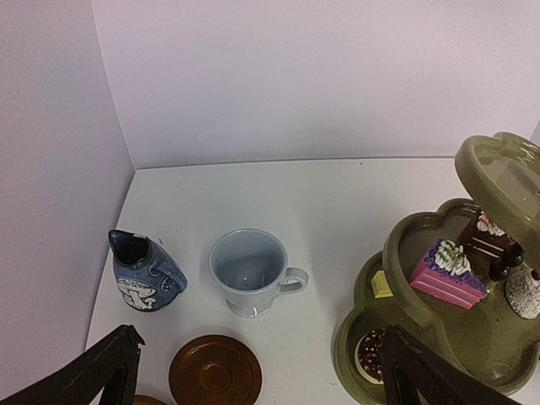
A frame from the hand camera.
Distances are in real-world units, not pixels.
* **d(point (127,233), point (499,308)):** 44 cm
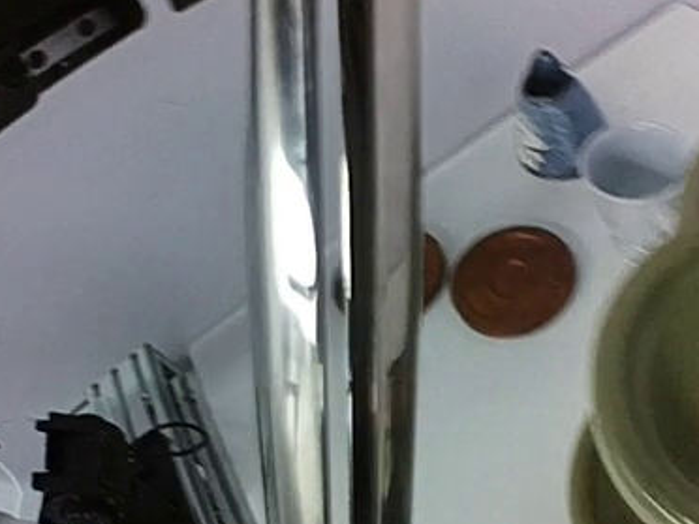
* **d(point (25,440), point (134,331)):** 24 cm
